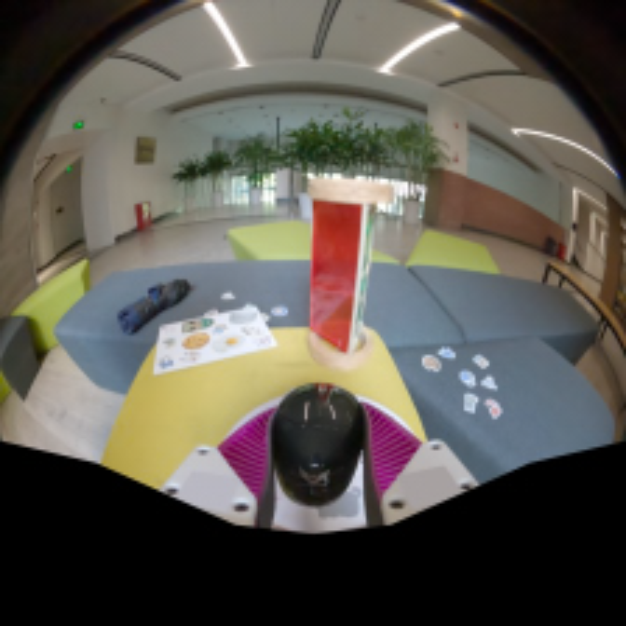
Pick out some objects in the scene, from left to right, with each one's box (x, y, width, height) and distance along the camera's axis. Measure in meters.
dark blue folded umbrella: [117, 279, 73, 56], 0.545 m
red fire extinguisher box: [134, 201, 17, 31], 3.807 m
small sticker: [159, 355, 14, 14], 0.339 m
green potted plant: [173, 156, 28, 56], 4.964 m
green potted plant: [201, 151, 31, 56], 5.011 m
green ottoman: [229, 221, 171, 44], 1.097 m
green potted plant: [235, 134, 42, 73], 5.007 m
red wooden display stand: [307, 179, 87, 176], 0.250 m
green potted plant: [388, 120, 59, 104], 3.149 m
green ottoman: [405, 229, 95, 45], 1.110 m
small sticker: [422, 355, 20, 17], 0.420 m
small sticker: [458, 369, 17, 19], 0.374 m
small sticker: [464, 394, 14, 20], 0.331 m
small sticker: [483, 400, 20, 19], 0.311 m

